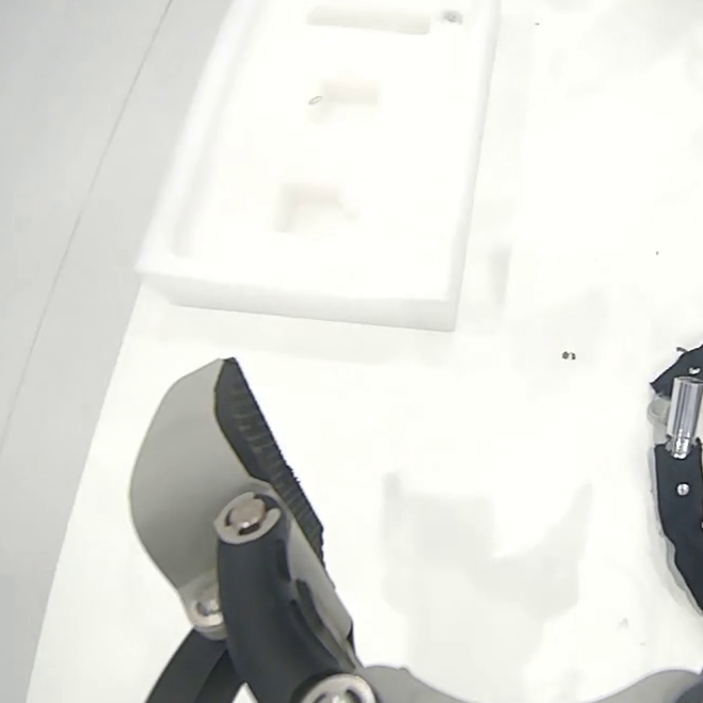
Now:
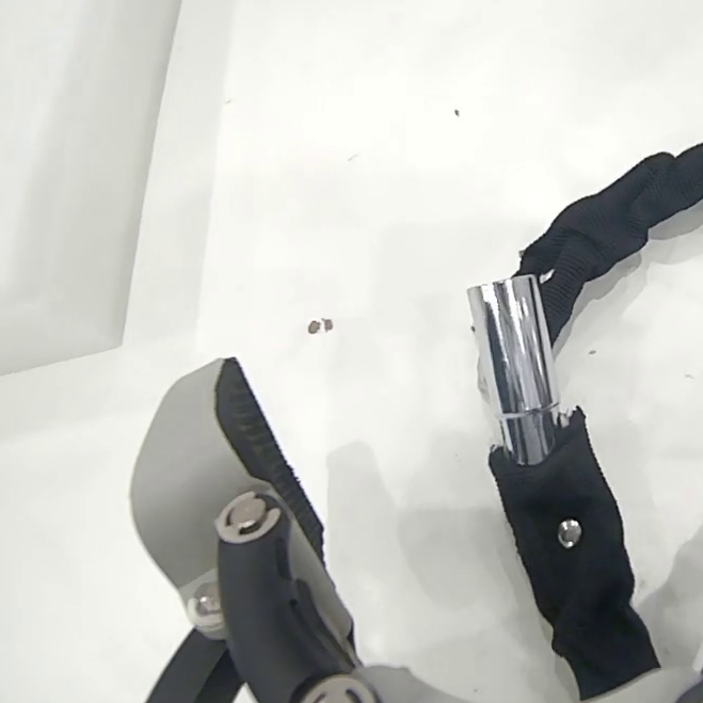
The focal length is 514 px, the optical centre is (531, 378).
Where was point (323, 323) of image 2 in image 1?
[571, 354]
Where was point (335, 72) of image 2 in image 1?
[589, 197]
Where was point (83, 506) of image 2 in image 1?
[431, 414]
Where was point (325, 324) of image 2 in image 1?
[572, 356]
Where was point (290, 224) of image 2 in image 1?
[557, 290]
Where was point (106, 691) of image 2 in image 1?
[441, 508]
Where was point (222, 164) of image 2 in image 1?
[517, 236]
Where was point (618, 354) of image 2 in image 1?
out of view
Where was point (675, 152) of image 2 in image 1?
out of view
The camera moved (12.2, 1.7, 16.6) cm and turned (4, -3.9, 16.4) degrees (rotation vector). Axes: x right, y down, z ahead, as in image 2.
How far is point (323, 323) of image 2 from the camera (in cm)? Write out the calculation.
Same point in image 1: (571, 354)
Lens distortion: small
Without the rotation = (571, 354) rotated by (-4, 3.9, -16.4) degrees = (603, 374)
Shift in x = 603 - 323 = 280 px
Pixels from centre = 603 - 531 = 72 px
Depth = (focal length × move right - pixels from centre × move ahead) / shift = (514 × 12.2 - 72 × 16.6) / 280 = (6270.8 - 1195.2) / 280 = 5075.6 / 280 = 18.1 cm
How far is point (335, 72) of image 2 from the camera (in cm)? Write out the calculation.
Same point in image 1: (589, 197)
Lens distortion: too large to triangulate
Estimated depth ≈ 22.5 cm
